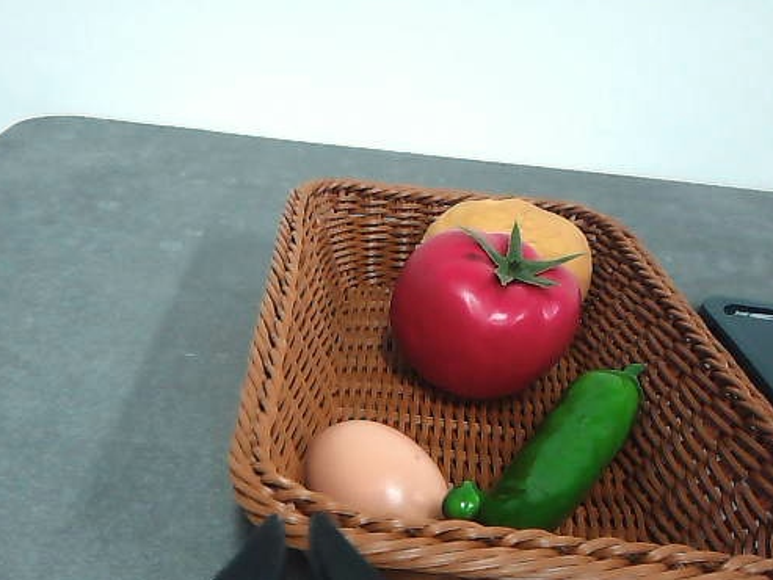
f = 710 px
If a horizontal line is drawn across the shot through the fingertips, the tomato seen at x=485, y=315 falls above it.
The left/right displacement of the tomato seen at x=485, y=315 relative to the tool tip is 8 cm right.
